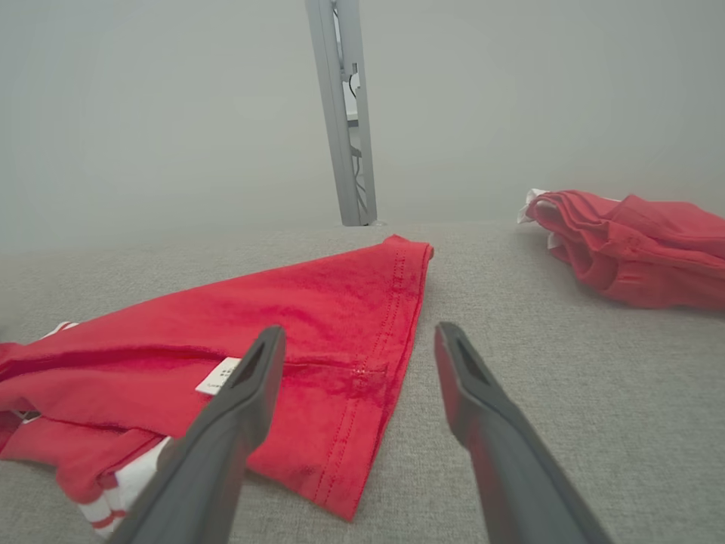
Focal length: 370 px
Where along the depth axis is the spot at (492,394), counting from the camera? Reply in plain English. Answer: From the viewpoint of this photo, the spot at (492,394) is 3.1 inches away.
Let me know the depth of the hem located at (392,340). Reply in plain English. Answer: The hem located at (392,340) has a depth from the camera of 8.6 inches.
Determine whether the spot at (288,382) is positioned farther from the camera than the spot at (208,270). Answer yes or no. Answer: no
